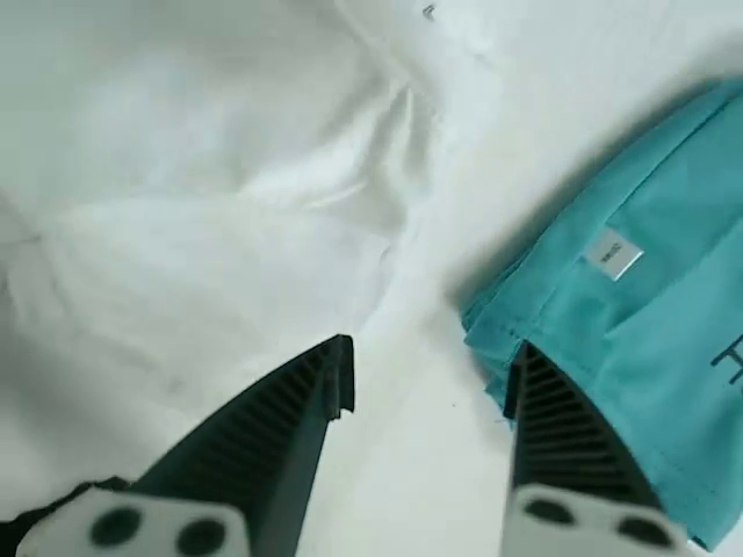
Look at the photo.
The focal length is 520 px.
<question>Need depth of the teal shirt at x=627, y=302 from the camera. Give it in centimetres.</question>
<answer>19.2 centimetres</answer>
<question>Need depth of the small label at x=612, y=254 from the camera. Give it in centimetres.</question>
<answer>18.5 centimetres</answer>
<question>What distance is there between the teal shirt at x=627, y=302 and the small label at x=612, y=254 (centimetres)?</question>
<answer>2.0 centimetres</answer>
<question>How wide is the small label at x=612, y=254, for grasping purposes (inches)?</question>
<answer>0.6 inches</answer>
